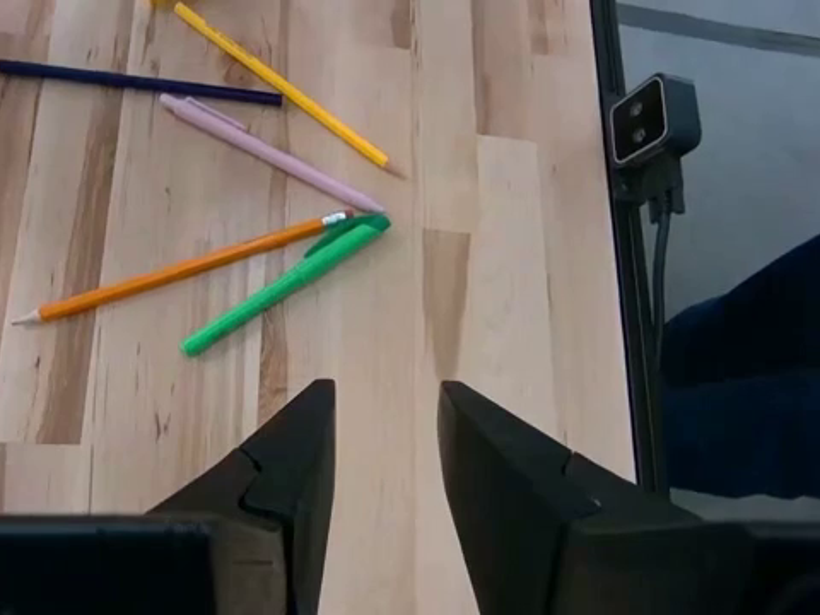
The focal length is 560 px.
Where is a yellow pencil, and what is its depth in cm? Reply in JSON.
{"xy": [282, 86], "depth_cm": 34.3}
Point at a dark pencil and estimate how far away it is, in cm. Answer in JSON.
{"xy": [9, 67], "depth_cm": 31.3}
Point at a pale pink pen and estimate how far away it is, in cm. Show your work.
Position in the image: (192, 111)
Edges: (162, 95), (383, 209)
Size in the image = sqrt((383 - 162)^2 + (209 - 95)^2) = 249 px
Real size: about 14.9 cm
Distance = focal length * real size / size in the image = 560 * 14.9 / 249 = 33.5 cm
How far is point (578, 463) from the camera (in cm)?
7.2
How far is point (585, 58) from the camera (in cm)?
40.0
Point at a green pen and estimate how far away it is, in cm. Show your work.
Position in the image: (354, 233)
Edges: (185, 351), (378, 216)
Size in the image = sqrt((378 - 185)^2 + (351 - 216)^2) = 236 px
Real size: about 13.5 cm
Distance = focal length * real size / size in the image = 560 * 13.5 / 236 = 32.0 cm
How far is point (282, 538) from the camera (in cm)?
5.5
